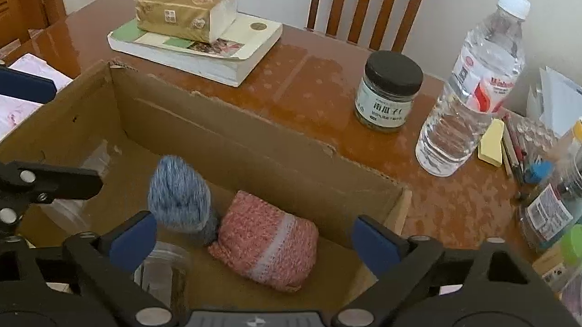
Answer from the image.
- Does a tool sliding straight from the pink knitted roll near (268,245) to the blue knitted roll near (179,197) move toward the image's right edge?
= no
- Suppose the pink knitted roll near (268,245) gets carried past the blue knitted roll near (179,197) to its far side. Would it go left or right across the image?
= left
